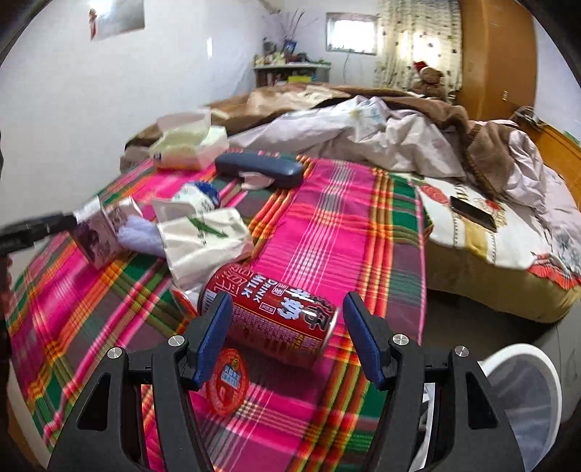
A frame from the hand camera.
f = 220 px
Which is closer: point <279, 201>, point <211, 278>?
point <211, 278>
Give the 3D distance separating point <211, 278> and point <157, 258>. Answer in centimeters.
~12.6 centimeters
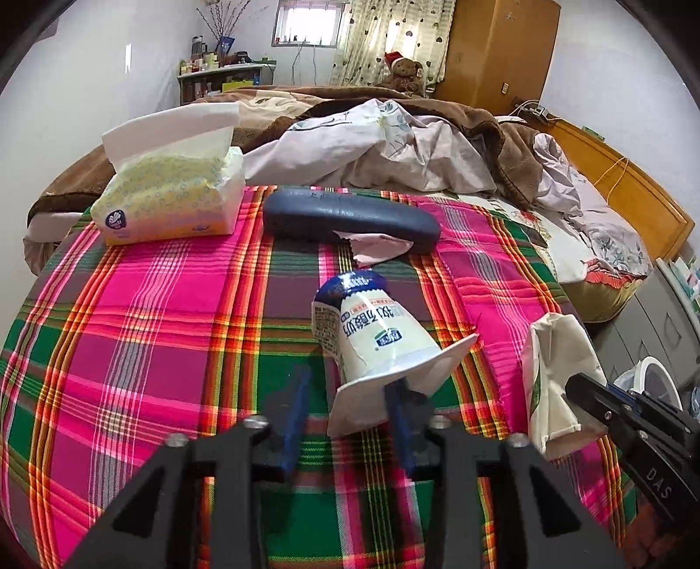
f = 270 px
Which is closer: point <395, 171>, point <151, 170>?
point <151, 170>
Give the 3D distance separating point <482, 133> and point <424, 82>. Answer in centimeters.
~183.2 centimeters
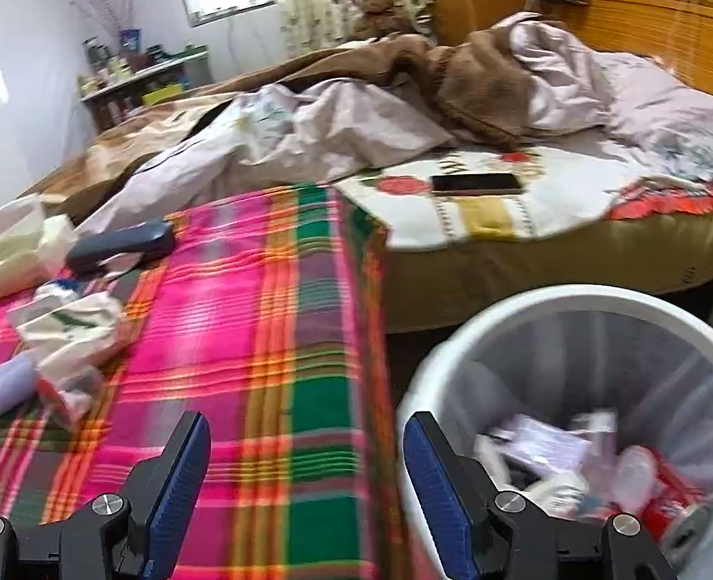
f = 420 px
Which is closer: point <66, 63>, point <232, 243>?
point <232, 243>
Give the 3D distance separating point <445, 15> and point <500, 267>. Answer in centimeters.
~202.3 centimeters
